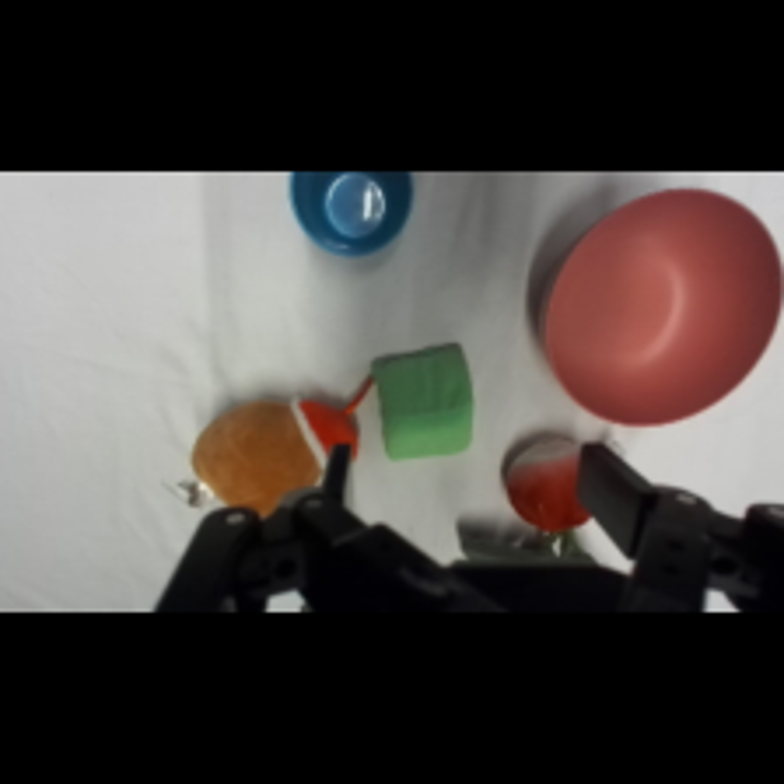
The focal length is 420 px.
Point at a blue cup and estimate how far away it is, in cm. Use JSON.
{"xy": [348, 215], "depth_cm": 33.9}
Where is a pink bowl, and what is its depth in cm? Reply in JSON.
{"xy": [673, 299], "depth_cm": 36.4}
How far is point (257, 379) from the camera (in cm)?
38.6
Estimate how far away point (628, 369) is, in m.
0.379
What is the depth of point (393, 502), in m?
0.425
